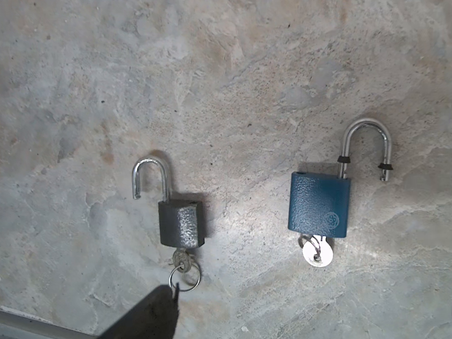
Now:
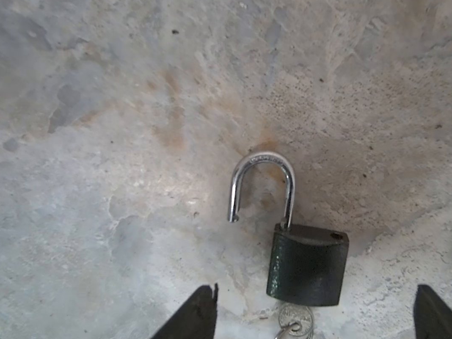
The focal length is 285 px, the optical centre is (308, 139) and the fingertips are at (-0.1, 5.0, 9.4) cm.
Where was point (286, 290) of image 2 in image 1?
[166, 238]
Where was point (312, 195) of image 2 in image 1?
[183, 180]
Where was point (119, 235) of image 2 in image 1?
[91, 215]
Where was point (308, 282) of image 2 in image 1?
[177, 232]
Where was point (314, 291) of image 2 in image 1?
[181, 237]
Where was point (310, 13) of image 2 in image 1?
[162, 76]
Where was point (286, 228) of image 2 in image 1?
[166, 201]
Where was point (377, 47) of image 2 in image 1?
[202, 85]
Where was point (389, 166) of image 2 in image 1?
[224, 155]
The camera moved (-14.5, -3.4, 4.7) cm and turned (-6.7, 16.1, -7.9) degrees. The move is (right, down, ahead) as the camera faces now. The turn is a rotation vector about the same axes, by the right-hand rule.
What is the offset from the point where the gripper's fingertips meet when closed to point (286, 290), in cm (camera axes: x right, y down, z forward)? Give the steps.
Same point in image 1: (166, 238)
Lens distortion: small
Corrected for the turn = (166, 238) rotated by (6.7, -16.1, 7.9) degrees = (40, 189)
Parallax in x = 40 − 286 = -246 px
Pixels from centre = 40 − 308 = -268 px
Depth = (focal length × move right − pixels from centre × move ahead) / parallax = (285 × (-14.5) − (-268) × 4.7) / (-246) = (-4132.5 − (-1259.6)) / (-246) = -2872.9 / (-246) = 11.7 cm
Right of the camera ≈ -0.9 cm
Down from the camera ≈ 5.7 cm
From the fingertips = (right, down, depth) − fingertips = (-0.9, 5.7, 11.7) − (-0.1, 5.0, 9.4) = (-0.8, 0.7, 2.3) cm
Would the fingertips close on that exact spot? no
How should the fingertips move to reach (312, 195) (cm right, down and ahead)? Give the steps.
Same point in image 1: (183, 180)
Lens distortion: small
Corrected for the turn = (183, 180) rotated by (6.7, -16.1, 7.9) degrees = (69, 124)
Parallax in x = 69 − 312 = -243 px
Pixels from centre = 69 − 308 = -239 px
Depth = (focal length × move right − pixels from centre × move ahead) / parallax = (285 × (-14.5) − (-239) × 4.7) / (-243) = (-4132.5 − (-1123.3)) / (-243) = -3009.2 / (-243) = 12.4 cm
Right of the camera = (x − centre x) × depth / focal length = (312 − 308) × 12.4 / 285 = 0.2 cm
Down from the camera = (y − centre y) × depth / focal length = (195 − 139) × 12.4 / 285 = 2.4 cm
From the fingertips = (right, down, depth) − fingertips = (0.2, 2.4, 12.4) − (-0.1, 5.0, 9.4) = (0.3, -2.6, 3.0) cm
Would the fingertips close on that exact spot? no
